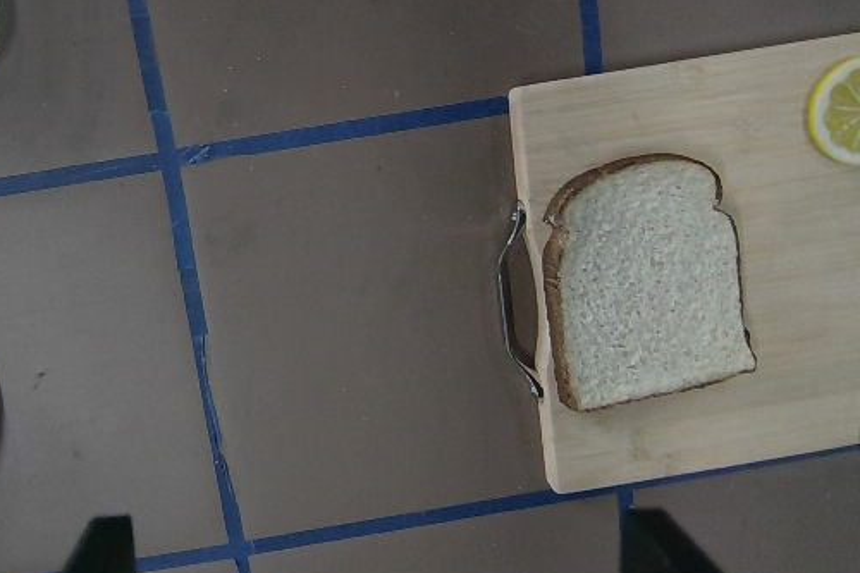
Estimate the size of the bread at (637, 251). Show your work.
True size: about 13.5 cm
Edge pixels: (624, 158), (658, 395)
Size in pixels = sqrt((658 - 624)^2 + (395 - 158)^2) = 239 px
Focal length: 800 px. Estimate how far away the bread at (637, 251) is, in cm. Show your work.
Distance = focal length * true size / size in pixels = 800 * 13.5 / 239 = 45.2 cm
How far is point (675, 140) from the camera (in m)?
0.431
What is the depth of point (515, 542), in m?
0.490
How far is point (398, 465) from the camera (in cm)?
47.6
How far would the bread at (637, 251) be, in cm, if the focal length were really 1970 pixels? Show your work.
Distance = focal length * true size / size in pixels = 1970 * 13.5 / 239 = 111.3 cm
